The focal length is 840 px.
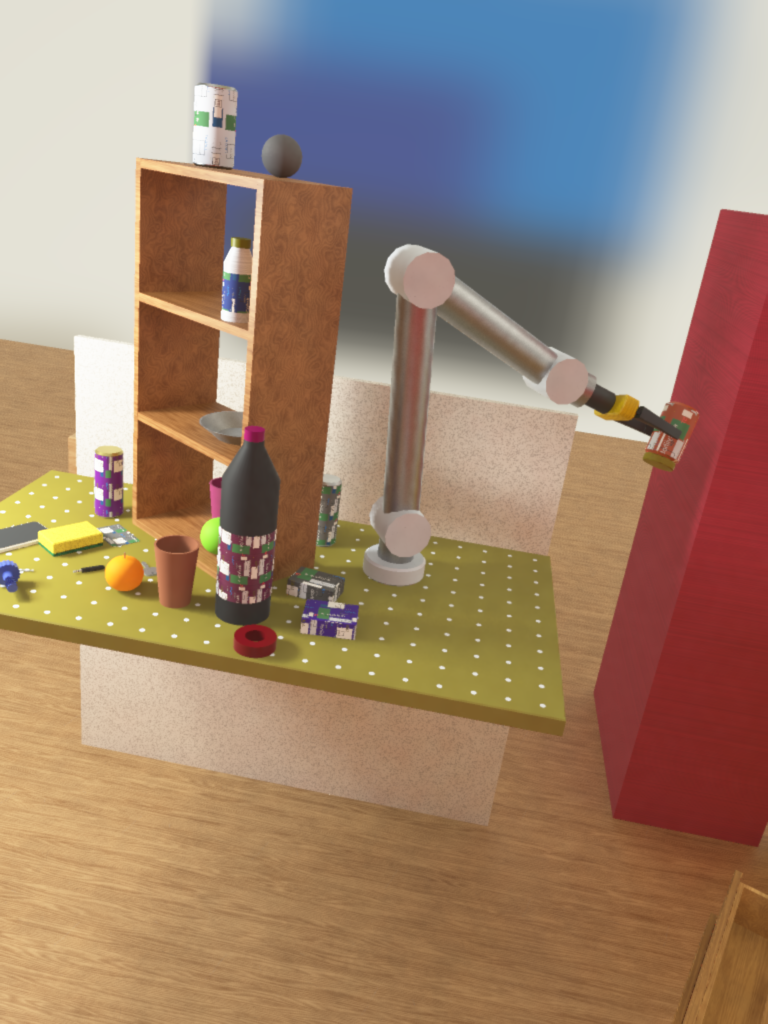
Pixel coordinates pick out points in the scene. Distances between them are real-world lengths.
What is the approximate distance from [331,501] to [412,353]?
356 millimetres

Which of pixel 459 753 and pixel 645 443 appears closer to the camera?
pixel 459 753

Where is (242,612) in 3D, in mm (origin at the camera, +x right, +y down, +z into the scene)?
(-221, 157, 1309)

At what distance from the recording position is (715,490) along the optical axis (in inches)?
73.66

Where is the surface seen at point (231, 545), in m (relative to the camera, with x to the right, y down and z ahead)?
(-0.231, 0.051, 1.268)

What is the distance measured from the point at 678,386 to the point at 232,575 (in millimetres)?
1547

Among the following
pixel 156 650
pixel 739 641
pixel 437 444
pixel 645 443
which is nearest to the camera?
pixel 156 650

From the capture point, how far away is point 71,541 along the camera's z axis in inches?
57.47

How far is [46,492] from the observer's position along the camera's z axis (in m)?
1.693

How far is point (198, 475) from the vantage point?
65.67 inches

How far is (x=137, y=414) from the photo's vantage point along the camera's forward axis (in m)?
1.517

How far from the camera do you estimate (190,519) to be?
162.7 centimetres

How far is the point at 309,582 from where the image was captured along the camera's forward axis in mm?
1417

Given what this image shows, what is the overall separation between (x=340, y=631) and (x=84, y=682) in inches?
44.94

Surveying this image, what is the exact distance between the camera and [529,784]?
2324 mm

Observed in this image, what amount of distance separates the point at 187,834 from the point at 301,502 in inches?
40.18

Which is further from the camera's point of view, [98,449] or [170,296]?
[98,449]

